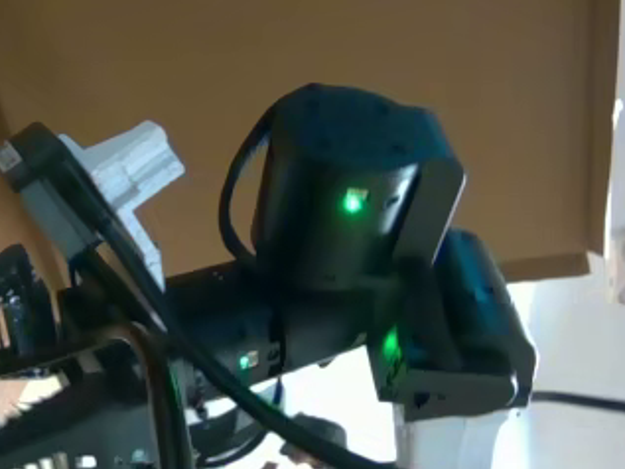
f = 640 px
From the lens, the spot at (584, 60) is about 848 millimetres away.
The estimated depth of the spot at (515, 322) from the camera is 292 millimetres.
Between the spot at (515, 322) and the spot at (6, 373), the distance is 228 millimetres.
The spot at (6, 373) sits 273 millimetres from the camera.
Depth comparison of the spot at (81, 67) and the spot at (221, 363): the farther is the spot at (81, 67).
Out of the spot at (18, 300) and the spot at (525, 111), closest to the camera is the spot at (18, 300).
